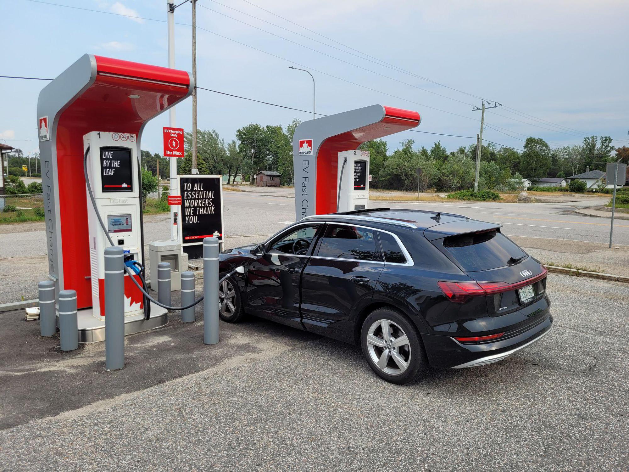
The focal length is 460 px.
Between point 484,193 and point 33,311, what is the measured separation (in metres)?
43.9

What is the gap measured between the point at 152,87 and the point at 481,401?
15.1 feet

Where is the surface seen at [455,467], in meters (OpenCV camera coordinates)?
(0.92, 1.51, 2.96)

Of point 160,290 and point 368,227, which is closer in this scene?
point 368,227

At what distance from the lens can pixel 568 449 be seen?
10.4ft

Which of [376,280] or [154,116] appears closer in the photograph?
[376,280]

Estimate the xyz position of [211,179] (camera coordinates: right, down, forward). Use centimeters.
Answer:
(-229, -125, 1016)

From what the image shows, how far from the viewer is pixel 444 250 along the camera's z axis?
4.06 m

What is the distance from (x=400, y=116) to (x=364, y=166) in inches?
61.9

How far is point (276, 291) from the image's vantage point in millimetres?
5277

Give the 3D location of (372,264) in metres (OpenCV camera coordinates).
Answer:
(0.56, 0.27, 4.39)

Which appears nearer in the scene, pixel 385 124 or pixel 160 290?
pixel 160 290

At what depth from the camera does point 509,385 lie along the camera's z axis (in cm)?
417

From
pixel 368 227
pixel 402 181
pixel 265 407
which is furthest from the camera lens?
pixel 402 181

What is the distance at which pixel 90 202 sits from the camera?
5.57 metres

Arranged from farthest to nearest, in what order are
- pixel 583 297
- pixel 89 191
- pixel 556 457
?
pixel 583 297
pixel 89 191
pixel 556 457

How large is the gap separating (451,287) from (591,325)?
3343 millimetres

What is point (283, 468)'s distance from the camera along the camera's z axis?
9.68 ft

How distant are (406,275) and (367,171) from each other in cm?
586

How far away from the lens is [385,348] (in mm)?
4219

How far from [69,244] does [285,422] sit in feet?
13.3

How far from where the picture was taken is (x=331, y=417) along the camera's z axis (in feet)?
11.8

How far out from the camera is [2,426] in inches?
136
